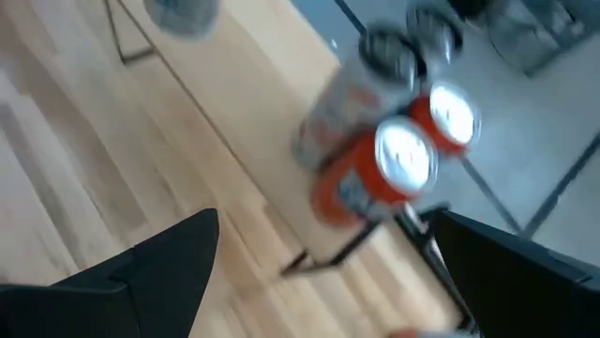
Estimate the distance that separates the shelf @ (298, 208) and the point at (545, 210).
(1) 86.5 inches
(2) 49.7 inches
(1) 86.5 inches
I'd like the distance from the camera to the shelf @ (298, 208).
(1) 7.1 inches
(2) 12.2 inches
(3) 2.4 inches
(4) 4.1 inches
(2) 12.2 inches
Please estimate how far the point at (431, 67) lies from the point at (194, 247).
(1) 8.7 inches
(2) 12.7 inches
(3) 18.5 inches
(1) 8.7 inches
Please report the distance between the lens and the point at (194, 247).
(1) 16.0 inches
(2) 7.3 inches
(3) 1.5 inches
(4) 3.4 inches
(4) 3.4 inches
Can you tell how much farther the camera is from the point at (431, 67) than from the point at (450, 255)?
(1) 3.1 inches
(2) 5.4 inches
(2) 5.4 inches
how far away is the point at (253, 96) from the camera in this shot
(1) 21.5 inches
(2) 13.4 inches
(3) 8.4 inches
(2) 13.4 inches
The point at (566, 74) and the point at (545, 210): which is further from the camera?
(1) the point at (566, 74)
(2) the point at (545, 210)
(1) the point at (566, 74)
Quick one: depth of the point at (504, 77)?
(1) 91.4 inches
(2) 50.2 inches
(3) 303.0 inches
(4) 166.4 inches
(1) 91.4 inches
